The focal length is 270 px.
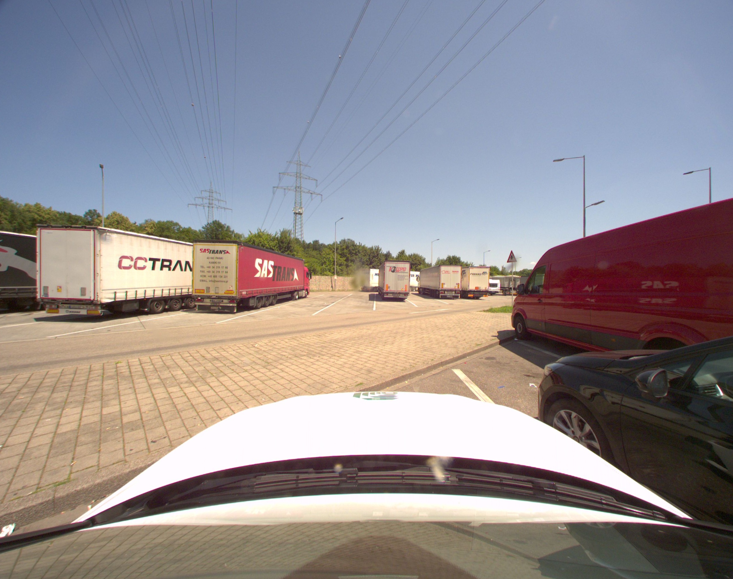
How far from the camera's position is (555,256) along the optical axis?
6445mm

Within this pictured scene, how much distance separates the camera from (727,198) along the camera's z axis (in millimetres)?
3132

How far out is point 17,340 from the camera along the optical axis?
28.0ft

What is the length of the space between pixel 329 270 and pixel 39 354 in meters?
46.0

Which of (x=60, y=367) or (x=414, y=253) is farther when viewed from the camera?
(x=414, y=253)

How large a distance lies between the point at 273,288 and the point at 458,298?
73.5ft

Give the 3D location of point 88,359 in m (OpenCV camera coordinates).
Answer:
(-6.05, 1.50, 5.85)

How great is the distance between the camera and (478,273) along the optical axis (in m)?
32.7

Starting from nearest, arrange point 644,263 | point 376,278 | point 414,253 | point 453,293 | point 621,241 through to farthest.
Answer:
point 644,263
point 621,241
point 453,293
point 376,278
point 414,253

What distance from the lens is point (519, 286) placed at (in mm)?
7767

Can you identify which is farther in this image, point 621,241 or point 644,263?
point 621,241

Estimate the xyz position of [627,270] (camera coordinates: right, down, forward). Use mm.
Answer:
(4078, -264, 4364)

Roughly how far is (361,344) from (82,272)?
12791mm

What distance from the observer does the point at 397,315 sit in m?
15.1

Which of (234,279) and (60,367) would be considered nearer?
(60,367)

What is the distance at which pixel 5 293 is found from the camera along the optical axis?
13.3m

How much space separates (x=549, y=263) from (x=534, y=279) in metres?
0.80

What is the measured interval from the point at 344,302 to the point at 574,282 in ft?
67.6

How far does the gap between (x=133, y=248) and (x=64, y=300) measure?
3217 millimetres

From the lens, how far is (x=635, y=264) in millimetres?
4248

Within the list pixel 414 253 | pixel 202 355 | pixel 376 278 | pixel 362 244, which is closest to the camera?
pixel 202 355

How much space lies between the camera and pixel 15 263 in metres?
13.6

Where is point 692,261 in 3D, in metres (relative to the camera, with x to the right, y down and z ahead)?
(4.00, -0.32, 3.42)
